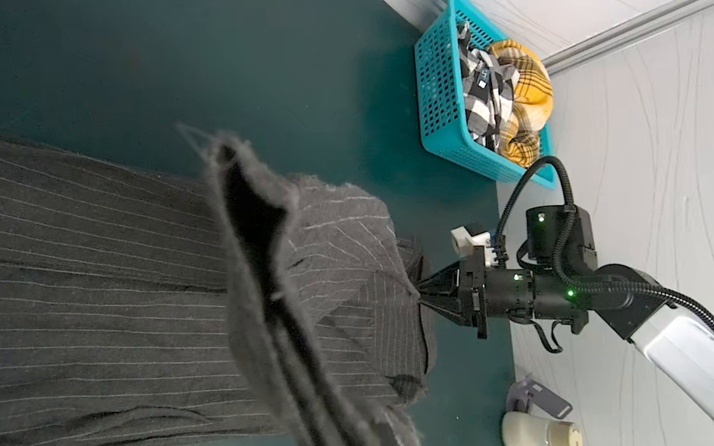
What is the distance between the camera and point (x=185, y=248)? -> Point (x=185, y=248) sits 0.390 metres from the camera.
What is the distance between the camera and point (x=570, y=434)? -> Point (x=570, y=434) sits 0.662 metres from the camera.
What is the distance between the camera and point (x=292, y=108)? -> Point (x=292, y=108) sits 0.510 metres from the camera.
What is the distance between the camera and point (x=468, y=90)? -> Point (x=468, y=90) sits 0.658 metres from the camera.
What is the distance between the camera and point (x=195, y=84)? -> Point (x=195, y=84) sits 0.426 metres from the camera.
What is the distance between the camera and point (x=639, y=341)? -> Point (x=639, y=341) sits 0.419 metres from the camera.
